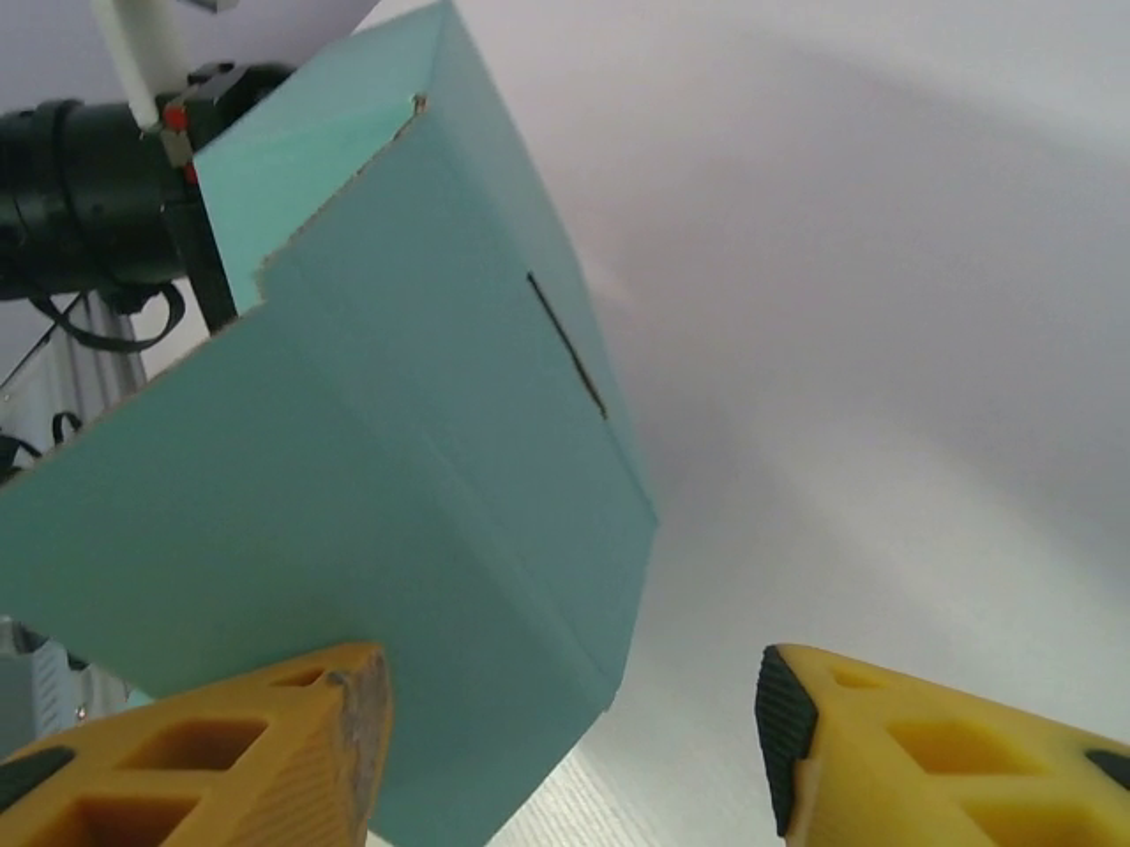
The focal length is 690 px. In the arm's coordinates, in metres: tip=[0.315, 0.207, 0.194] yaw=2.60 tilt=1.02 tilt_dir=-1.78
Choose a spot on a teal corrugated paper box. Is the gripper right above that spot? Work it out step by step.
Teal corrugated paper box: pixel (394, 463)
Where the gripper would land: (818, 740)
Error right in the image ≈ -0.009 m
Error up in the image ≈ 0.023 m
Image right, in the arm's axes = (cos(yaw), sin(yaw)) = (cos(2.60), sin(2.60)) = (-0.857, 0.516)
Image up, in the arm's axes = (-sin(yaw), cos(yaw)) = (-0.516, -0.857)
Move = error right × image right + error up × image up = -0.009 × (-0.857, 0.516) + 0.023 × (-0.516, -0.857) = (-0.004, -0.024) m
New position = tip + move = (0.315, 0.207) + (-0.004, -0.024) = (0.311, 0.183) m
Distance to move = √((-0.004)² + (-0.024)²) = 0.024 m
Lined up (within 0.02 m)? 0.024 ≥ 0.02, so no
